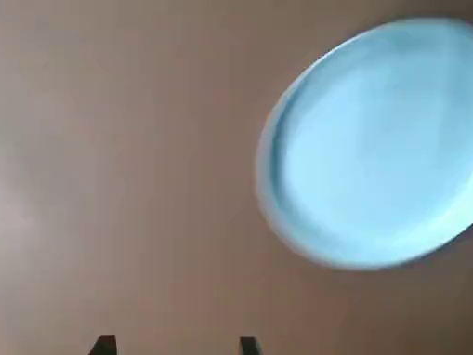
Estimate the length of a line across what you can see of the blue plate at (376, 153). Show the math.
Real size: about 19.7 cm
Opposite edges: (376, 28), (376, 268)
Size in the image = 268 - 28 = 240 px
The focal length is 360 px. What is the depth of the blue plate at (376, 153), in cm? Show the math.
Distance = focal length * real size / size in the image = 360 * 19.7 / 240 = 29.6 cm
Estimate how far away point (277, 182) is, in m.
0.301
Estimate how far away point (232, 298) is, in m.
0.362
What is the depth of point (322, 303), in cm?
35.6
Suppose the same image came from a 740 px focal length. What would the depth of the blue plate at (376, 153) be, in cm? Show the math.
Distance = focal length * real size / size in the image = 740 * 19.7 / 240 = 60.7 cm
